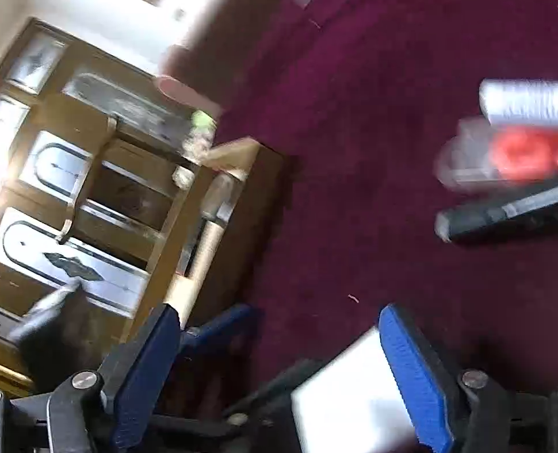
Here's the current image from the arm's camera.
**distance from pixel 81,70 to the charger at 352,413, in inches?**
139.9

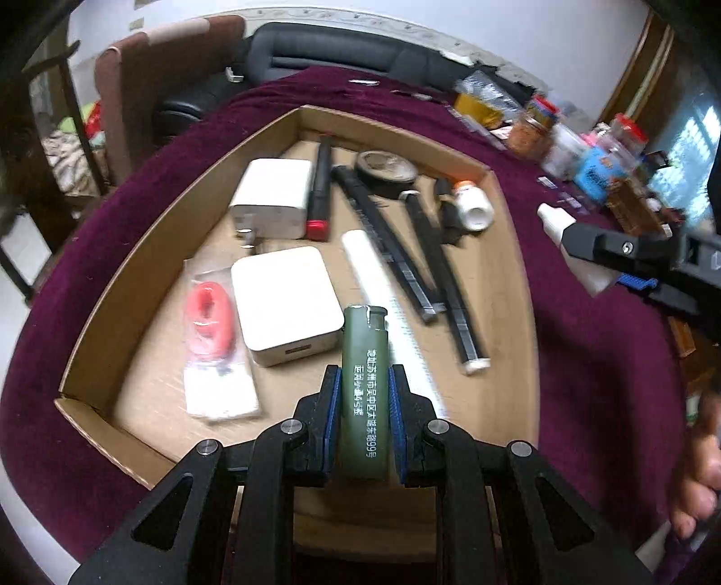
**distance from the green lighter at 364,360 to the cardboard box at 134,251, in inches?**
4.8

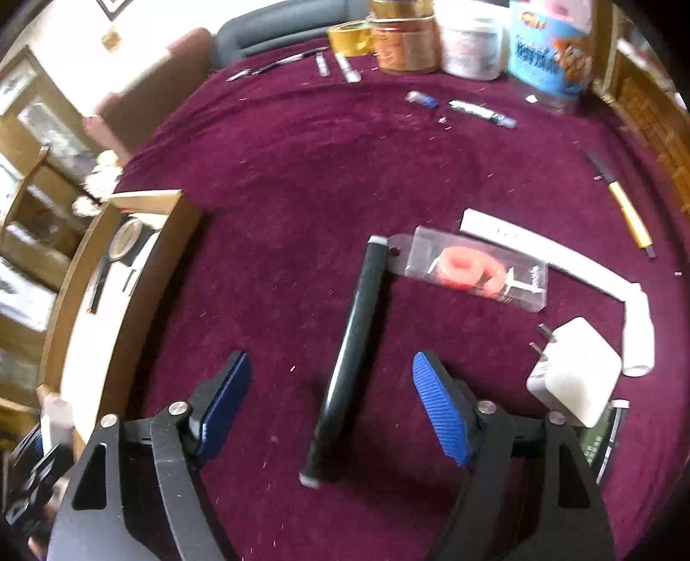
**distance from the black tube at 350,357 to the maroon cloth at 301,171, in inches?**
5.7

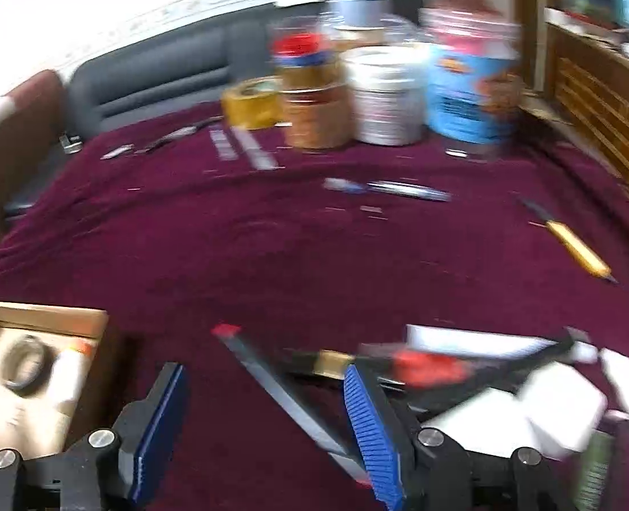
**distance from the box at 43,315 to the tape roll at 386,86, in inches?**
16.2

